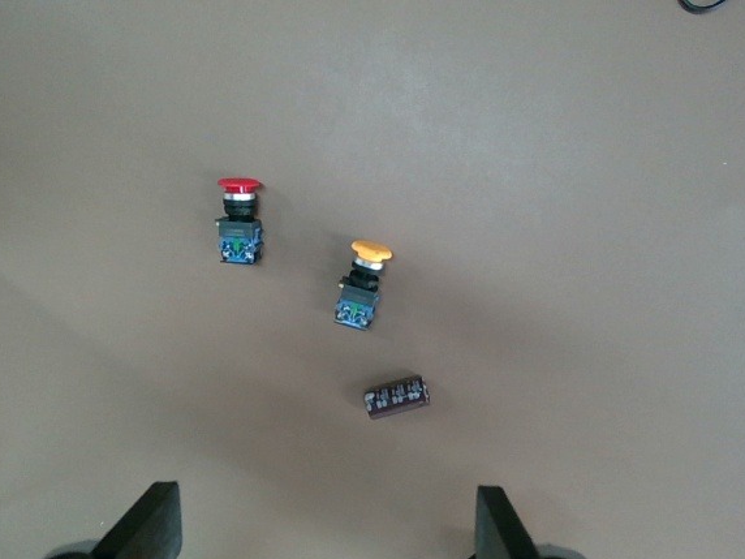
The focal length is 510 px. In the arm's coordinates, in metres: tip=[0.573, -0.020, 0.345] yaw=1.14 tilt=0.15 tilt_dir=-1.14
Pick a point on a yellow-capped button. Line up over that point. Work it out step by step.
Yellow-capped button: at (365, 283)
Where the gripper would land: (385, 295)
Gap right in the image ≈ -0.018 m
Gap up in the image ≈ 0.017 m
Image right, in the arm's axes = (cos(yaw), sin(yaw)) = (cos(1.14), sin(1.14)) = (0.418, 0.909)
Image up, in the arm's axes = (-sin(yaw), cos(yaw)) = (-0.909, 0.418)
Move = gap right * image right + gap up * image up = -0.018 * (0.418, 0.909) + 0.017 * (-0.909, 0.418) = (-0.023, -0.009) m
New position = tip + move = (0.573, -0.020) + (-0.023, -0.009) = (0.550, -0.029) m
Length of the move = sqrt((-0.023)^2 + (-0.009)^2) = 0.025 m
Lined up already (within 0.02 m)? 0.025 >= 0.02, so no
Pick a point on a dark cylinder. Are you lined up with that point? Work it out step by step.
Dark cylinder: at (397, 396)
Where the gripper would land: (385, 295)
Gap right in the image ≈ 0.013 m
Gap up in the image ≈ -0.100 m
Image right, in the arm's axes = (cos(yaw), sin(yaw)) = (cos(1.14), sin(1.14)) = (0.418, 0.909)
Image up, in the arm's axes = (-sin(yaw), cos(yaw)) = (-0.909, 0.418)
Move = gap right * image right + gap up * image up = 0.013 * (0.418, 0.909) + (-0.100) * (-0.909, 0.418) = (0.096, -0.030) m
New position = tip + move = (0.573, -0.020) + (0.096, -0.030) = (0.669, -0.050) m
Length of the move = sqrt(0.096^2 + (-0.030)^2) = 0.101 m
Lined up (within 0.02 m)? 0.101 >= 0.02, so no
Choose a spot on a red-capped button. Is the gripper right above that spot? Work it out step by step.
Red-capped button: at (238, 220)
Where the gripper would land: (385, 295)
Gap right in the image ≈ -0.135 m
Gap up in the image ≈ 0.076 m
Image right, in the arm's axes = (cos(yaw), sin(yaw)) = (cos(1.14), sin(1.14)) = (0.418, 0.909)
Image up, in the arm's axes = (-sin(yaw), cos(yaw)) = (-0.909, 0.418)
Move = gap right * image right + gap up * image up = -0.135 * (0.418, 0.909) + 0.076 * (-0.909, 0.418) = (-0.126, -0.091) m
New position = tip + move = (0.573, -0.020) + (-0.126, -0.091) = (0.447, -0.111) m
Length of the move = sqrt((-0.126)^2 + (-0.091)^2) = 0.155 m
Lined up (within 0.02 m)? 0.155 >= 0.02, so no
